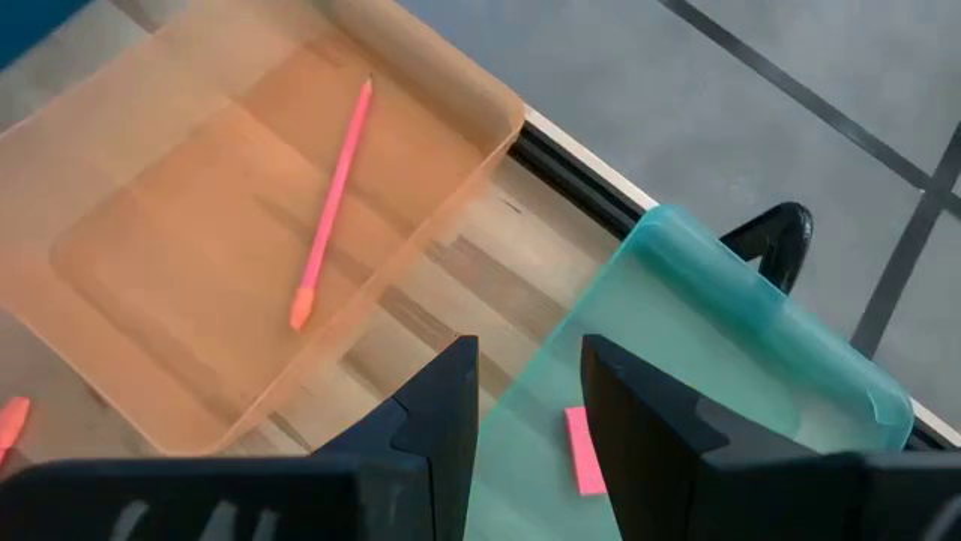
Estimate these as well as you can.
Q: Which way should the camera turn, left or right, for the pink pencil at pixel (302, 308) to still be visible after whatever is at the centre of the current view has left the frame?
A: Left
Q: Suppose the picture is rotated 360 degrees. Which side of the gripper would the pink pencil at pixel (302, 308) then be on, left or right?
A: Left
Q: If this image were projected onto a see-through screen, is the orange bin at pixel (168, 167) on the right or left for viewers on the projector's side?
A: Left
